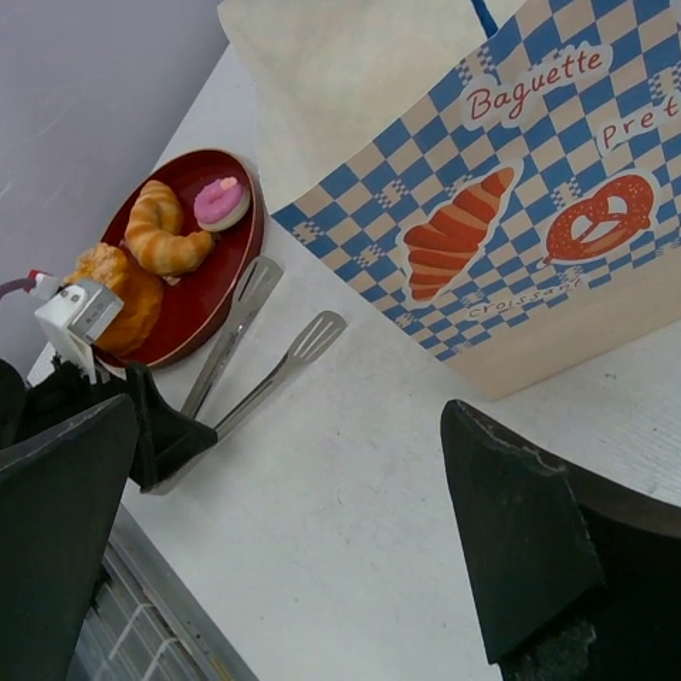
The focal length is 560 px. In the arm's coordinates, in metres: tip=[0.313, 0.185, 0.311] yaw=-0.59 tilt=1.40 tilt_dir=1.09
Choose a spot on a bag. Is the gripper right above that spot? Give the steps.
Bag: at (555, 206)
Spot straight below the gripper: (539, 544)
Gap right in the picture ~ 0.069 m
Gap up in the picture ~ 0.116 m
Picture right, in the arm's axes = (cos(yaw), sin(yaw)) = (cos(-0.59), sin(-0.59)) = (0.831, -0.556)
Picture up, in the arm's axes = (-sin(yaw), cos(yaw)) = (0.556, 0.831)
Move = gap right * picture right + gap up * picture up = 0.069 * (0.831, -0.556) + 0.116 * (0.556, 0.831) = (0.122, 0.058) m
Target = tip + move = (0.313, 0.185) + (0.122, 0.058) = (0.435, 0.243) m
Length of the move = sqrt(0.122**2 + 0.058**2) = 0.135 m
Lined up (within 0.02 m)? 0.135 >= 0.02, so no
